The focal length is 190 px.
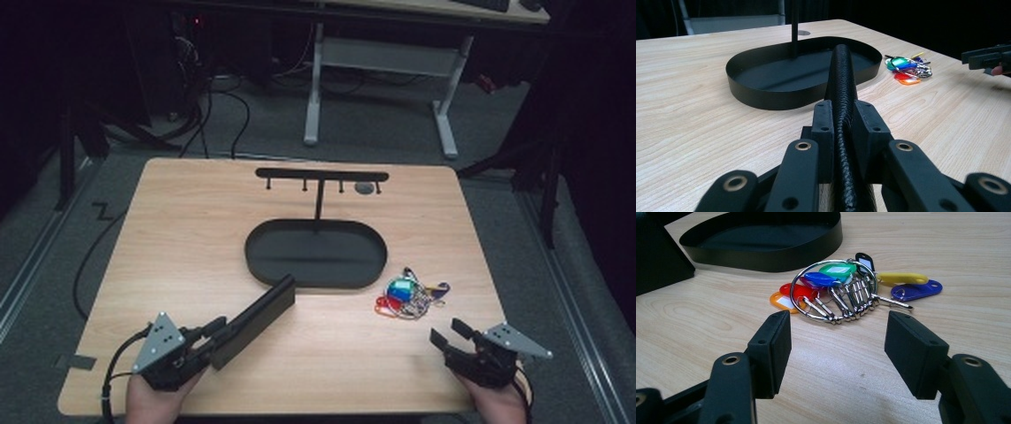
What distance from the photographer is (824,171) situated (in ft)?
0.258

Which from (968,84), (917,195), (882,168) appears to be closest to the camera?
(917,195)

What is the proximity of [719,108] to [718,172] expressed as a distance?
0.323 feet

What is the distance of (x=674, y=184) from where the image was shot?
16.5 cm

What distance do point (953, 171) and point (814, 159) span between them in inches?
8.36

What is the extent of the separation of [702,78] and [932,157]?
345 mm

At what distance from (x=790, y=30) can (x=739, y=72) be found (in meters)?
0.285

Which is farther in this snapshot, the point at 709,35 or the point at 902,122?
the point at 709,35

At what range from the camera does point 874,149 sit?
0.076 meters

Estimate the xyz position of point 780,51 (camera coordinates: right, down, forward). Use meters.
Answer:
(-0.084, -0.107, 0.375)

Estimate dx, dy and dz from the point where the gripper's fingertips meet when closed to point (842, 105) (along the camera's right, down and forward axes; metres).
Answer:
(0.003, -0.008, 0.014)

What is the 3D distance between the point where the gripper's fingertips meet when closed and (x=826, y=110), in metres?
0.020

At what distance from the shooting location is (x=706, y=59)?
0.353m

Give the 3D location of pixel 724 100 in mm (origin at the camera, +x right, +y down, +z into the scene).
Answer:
(-137, -8, 263)

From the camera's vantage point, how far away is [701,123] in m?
0.224

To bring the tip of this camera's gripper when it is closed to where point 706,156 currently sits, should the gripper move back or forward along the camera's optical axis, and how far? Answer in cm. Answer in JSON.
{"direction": "forward", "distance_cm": 7.7}

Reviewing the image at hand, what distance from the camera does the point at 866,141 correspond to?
0.077m

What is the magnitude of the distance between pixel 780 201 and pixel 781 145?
0.170 m

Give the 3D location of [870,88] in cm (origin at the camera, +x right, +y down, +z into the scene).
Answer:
(8.2, -3.2, 33.6)

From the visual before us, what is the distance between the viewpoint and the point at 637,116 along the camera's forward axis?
0.727ft

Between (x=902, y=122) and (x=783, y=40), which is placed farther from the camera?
(x=783, y=40)

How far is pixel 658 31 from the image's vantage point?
135.9cm

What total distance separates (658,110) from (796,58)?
0.242 m

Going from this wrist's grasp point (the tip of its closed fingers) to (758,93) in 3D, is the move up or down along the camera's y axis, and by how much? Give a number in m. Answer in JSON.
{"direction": "up", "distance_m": 0.024}

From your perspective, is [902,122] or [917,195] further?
[902,122]

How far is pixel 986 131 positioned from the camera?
0.885ft

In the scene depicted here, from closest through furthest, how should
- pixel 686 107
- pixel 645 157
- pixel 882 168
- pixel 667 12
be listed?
pixel 882 168 < pixel 645 157 < pixel 686 107 < pixel 667 12
